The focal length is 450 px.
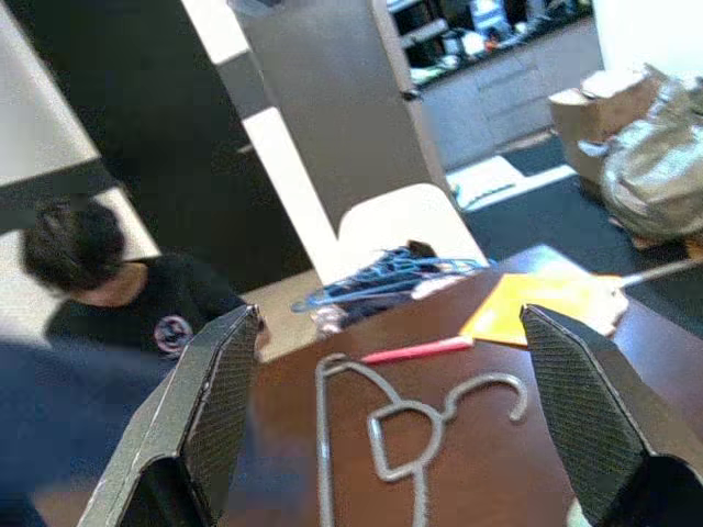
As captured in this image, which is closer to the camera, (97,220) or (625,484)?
(625,484)

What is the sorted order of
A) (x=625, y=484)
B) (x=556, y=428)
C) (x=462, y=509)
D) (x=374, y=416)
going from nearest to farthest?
(x=625, y=484), (x=556, y=428), (x=462, y=509), (x=374, y=416)

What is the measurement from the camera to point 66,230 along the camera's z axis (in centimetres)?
84.1

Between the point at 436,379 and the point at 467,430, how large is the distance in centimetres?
7.8

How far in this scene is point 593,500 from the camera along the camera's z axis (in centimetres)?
7.9

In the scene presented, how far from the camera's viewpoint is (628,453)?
0.068m

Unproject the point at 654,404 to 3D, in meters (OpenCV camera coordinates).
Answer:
(0.050, 0.024, 0.072)

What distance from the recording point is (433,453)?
1.217 ft

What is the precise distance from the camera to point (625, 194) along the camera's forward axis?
1.346 meters

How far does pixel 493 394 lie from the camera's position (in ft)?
1.330

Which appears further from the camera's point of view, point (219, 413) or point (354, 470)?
point (354, 470)

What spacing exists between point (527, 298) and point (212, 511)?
489 mm

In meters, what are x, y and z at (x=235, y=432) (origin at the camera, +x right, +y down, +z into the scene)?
(-0.022, 0.035, 0.089)

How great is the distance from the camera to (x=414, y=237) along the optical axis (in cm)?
95.4

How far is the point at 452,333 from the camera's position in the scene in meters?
0.513

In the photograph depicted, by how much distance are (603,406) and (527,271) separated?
0.524 m

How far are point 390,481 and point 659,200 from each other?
130.0cm

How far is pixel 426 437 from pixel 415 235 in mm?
601

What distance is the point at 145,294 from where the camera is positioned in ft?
3.275

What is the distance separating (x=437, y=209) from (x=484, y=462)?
25.57 inches

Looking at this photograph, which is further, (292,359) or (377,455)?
(292,359)

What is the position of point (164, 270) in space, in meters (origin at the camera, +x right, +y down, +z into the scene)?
(-0.420, 0.033, 1.024)

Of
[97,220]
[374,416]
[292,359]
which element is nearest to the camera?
[374,416]
